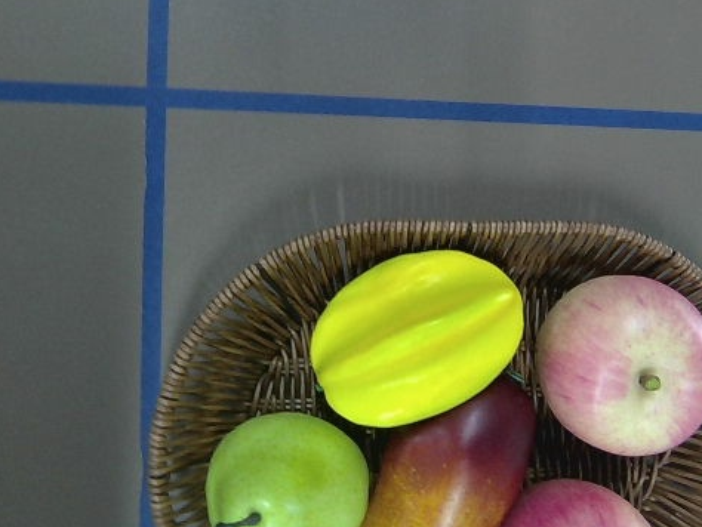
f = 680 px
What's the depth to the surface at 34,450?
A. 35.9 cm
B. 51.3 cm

A.

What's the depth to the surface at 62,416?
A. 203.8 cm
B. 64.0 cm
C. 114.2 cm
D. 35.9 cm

D.

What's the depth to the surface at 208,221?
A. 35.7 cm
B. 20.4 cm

A.

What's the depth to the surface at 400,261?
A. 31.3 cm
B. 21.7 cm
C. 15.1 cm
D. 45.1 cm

A.

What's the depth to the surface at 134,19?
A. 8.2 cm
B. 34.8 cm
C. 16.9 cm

B.

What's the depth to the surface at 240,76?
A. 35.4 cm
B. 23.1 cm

A.

